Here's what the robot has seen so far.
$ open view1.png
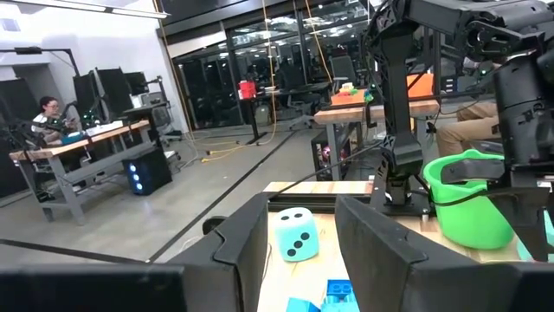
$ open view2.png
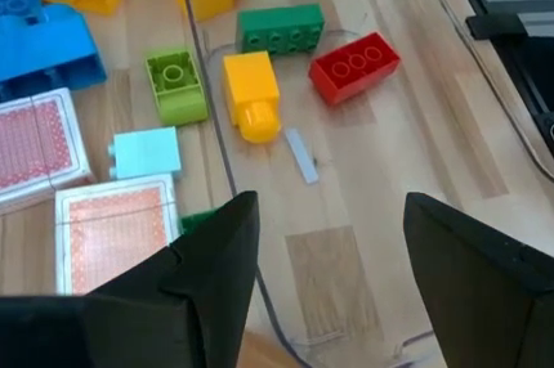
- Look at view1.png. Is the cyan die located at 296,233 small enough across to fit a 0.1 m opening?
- Yes
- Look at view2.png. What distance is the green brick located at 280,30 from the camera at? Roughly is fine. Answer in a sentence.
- In camera coordinates, the green brick located at 280,30 has a depth of 0.31 m.
